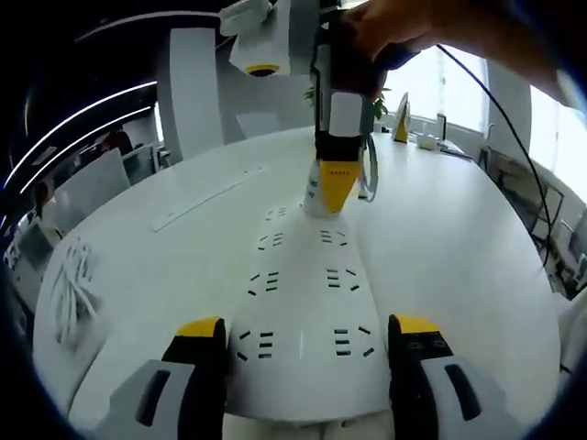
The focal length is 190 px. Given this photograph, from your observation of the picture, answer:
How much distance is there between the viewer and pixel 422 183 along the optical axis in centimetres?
32.7

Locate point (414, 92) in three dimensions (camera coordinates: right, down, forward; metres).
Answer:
(1.207, -1.475, 1.439)

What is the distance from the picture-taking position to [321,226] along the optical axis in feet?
0.571

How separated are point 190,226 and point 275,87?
9.328 feet

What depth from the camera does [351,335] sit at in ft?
0.284

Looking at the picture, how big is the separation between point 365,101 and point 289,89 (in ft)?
9.048

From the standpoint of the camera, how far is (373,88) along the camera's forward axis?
0.090 m

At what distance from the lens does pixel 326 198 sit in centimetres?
14.6

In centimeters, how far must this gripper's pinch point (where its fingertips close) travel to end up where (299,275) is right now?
2.0

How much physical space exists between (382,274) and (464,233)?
0.154 metres

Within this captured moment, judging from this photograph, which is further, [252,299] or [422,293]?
[422,293]

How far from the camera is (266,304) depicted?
105 mm

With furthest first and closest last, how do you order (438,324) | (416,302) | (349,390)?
(416,302)
(438,324)
(349,390)

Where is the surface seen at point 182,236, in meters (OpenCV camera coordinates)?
(-0.161, 0.010, 0.228)

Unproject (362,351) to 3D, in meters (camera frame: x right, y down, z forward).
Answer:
(0.030, 0.061, 0.079)

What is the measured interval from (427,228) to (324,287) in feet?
0.577

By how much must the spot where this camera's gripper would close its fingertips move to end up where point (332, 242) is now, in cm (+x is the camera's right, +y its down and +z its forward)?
(2.7, -3.9, 3.3)

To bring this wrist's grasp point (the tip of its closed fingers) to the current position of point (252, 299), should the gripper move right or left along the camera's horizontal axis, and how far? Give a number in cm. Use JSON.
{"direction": "left", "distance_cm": 2.8}

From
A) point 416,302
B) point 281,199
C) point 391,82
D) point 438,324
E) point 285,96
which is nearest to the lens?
point 438,324

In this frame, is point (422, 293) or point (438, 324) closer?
point (438, 324)

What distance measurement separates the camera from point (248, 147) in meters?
0.724

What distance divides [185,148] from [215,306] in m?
2.611

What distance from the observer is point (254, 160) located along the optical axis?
0.507 metres

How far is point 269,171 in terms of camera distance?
1.341ft

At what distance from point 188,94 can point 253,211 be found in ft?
8.633

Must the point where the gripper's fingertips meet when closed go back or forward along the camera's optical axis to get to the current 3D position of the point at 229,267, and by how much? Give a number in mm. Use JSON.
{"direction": "forward", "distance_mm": 53}

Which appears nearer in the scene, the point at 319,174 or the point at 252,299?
the point at 252,299
